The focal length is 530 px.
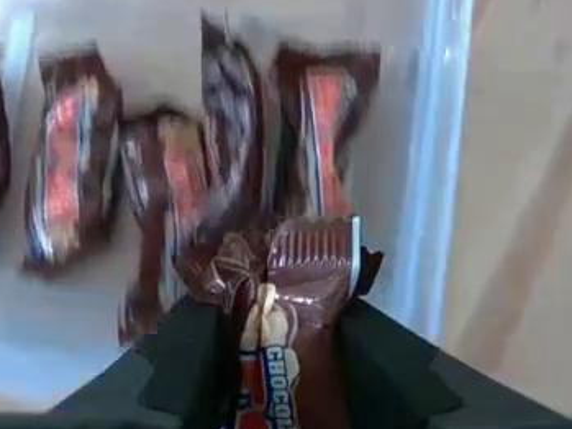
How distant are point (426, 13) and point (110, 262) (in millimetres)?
159

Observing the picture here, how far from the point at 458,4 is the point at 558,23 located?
0.035 m

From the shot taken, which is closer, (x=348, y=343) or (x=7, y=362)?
(x=348, y=343)

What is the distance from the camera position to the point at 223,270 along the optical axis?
0.291ft

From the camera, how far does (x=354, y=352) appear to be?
0.265 feet

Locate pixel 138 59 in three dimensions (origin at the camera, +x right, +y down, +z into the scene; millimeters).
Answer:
(-64, -67, 224)

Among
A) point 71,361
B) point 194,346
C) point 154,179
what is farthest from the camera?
point 71,361

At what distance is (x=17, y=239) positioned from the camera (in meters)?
0.219

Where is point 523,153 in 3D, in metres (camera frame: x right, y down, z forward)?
(0.083, -0.022, 0.201)

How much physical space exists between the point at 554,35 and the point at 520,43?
0.012 m

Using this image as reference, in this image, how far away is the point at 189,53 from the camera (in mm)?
221

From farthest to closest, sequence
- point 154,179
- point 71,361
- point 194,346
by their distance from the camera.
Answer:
1. point 71,361
2. point 154,179
3. point 194,346

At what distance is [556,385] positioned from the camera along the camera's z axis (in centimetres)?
18.9

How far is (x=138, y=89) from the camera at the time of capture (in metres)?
0.222

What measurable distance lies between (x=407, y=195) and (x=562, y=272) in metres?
0.057

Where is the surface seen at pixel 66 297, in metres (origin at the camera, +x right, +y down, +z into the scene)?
(-0.093, 0.035, 0.213)

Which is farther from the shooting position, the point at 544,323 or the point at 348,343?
the point at 544,323

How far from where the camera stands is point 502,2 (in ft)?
0.686

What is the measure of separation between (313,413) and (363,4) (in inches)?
6.96

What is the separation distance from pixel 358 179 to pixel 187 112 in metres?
0.074

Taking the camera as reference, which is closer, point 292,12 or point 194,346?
point 194,346

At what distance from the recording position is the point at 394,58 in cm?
21.1

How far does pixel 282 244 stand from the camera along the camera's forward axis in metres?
0.087
